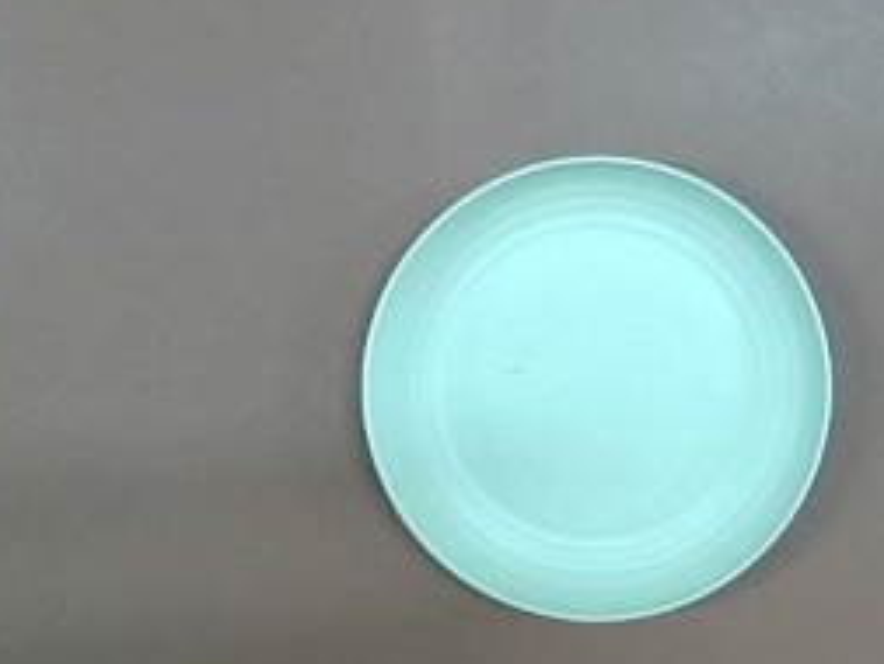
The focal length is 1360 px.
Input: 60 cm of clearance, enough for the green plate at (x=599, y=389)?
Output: yes
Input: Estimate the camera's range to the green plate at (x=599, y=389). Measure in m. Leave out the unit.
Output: 0.668
